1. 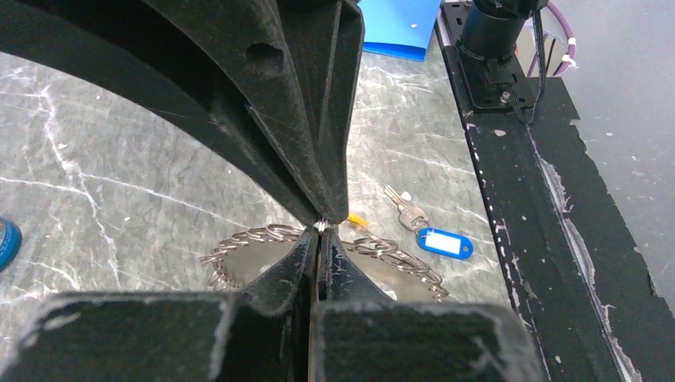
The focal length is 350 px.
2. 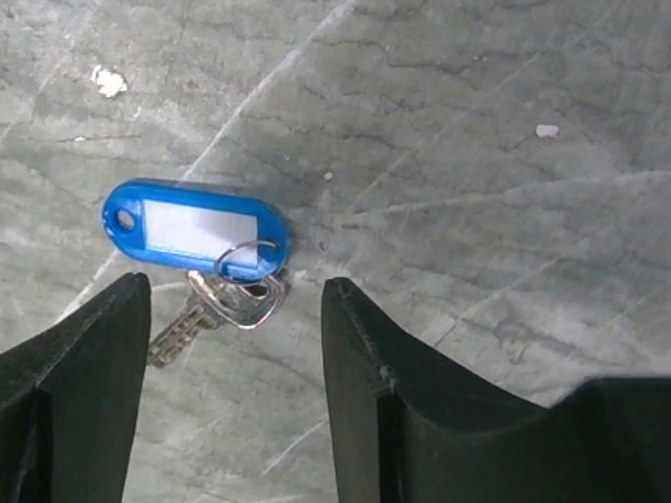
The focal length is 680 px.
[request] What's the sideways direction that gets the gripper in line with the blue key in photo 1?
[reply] right
